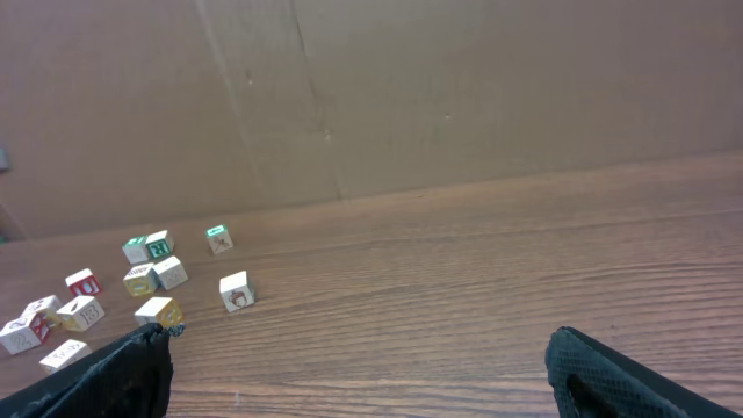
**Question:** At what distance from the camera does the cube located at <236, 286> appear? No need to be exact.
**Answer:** It's 0.42 m away.

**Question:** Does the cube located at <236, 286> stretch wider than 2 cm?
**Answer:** yes

